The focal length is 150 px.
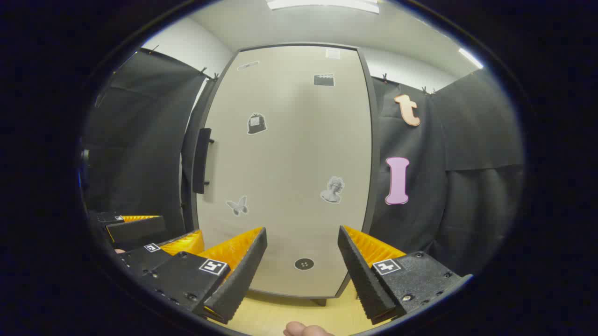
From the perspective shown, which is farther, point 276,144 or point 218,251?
point 276,144

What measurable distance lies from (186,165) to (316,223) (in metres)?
0.930

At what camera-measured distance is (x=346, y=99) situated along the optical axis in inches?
10.02

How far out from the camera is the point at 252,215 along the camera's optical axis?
259mm

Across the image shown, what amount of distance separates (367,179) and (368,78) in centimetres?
26.2

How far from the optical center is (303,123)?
0.258 m

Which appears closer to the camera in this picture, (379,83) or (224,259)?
(224,259)

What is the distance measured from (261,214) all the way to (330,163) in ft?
0.527

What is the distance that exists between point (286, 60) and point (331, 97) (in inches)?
6.92

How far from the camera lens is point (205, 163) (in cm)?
24.7

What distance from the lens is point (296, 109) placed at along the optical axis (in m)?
0.260

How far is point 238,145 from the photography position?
0.867 feet

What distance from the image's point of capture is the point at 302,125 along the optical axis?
0.258m

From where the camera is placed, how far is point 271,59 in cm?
27.3

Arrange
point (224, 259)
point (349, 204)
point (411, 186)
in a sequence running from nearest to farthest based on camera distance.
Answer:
point (224, 259), point (349, 204), point (411, 186)

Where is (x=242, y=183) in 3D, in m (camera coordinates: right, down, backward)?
(-0.107, 0.025, -0.262)

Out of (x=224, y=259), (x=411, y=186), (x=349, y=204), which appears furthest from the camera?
(x=411, y=186)

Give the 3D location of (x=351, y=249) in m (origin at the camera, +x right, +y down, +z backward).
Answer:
(0.042, 0.073, -0.104)

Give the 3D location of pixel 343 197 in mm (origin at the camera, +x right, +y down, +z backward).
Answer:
(74, 50, -249)

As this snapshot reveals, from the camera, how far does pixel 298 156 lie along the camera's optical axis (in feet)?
0.842

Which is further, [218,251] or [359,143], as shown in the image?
[359,143]

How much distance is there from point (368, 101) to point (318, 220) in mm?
279

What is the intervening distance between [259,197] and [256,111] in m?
0.188
